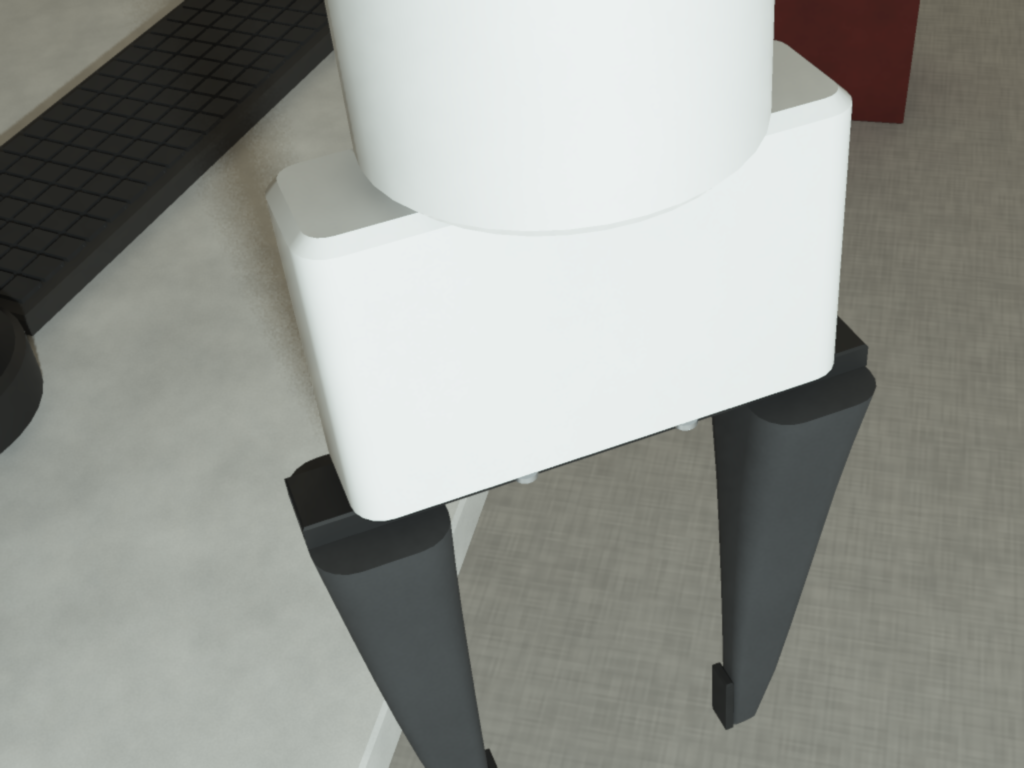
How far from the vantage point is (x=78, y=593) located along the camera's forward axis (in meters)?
0.585

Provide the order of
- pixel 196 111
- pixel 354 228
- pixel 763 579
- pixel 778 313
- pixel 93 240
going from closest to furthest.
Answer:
pixel 354 228, pixel 778 313, pixel 763 579, pixel 93 240, pixel 196 111

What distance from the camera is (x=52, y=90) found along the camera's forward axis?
2.982ft

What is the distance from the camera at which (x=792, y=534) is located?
304mm

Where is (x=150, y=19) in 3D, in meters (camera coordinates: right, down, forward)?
(-0.260, -0.262, 0.974)

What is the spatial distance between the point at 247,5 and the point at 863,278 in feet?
3.164

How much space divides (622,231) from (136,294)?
55.4 cm

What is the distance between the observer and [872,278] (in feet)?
5.474

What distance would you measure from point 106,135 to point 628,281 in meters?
0.663

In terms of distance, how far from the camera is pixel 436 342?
0.755ft

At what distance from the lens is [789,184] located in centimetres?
23.7

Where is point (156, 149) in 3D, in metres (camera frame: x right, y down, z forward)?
(-0.214, -0.141, 0.815)

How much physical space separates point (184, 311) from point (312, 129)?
18.0 cm

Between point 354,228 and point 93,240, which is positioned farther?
point 93,240

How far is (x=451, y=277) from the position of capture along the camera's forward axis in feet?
0.732

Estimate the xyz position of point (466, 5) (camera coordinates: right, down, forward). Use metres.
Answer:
(-0.006, -0.051, 0.182)

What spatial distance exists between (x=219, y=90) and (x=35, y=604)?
39.4cm

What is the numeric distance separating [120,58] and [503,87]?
2.544 feet

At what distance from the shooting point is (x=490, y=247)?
0.730 ft

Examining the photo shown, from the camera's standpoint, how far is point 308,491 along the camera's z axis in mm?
262

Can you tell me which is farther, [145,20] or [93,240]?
[145,20]

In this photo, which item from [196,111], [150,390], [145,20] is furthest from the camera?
[145,20]

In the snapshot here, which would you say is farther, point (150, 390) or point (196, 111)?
point (196, 111)
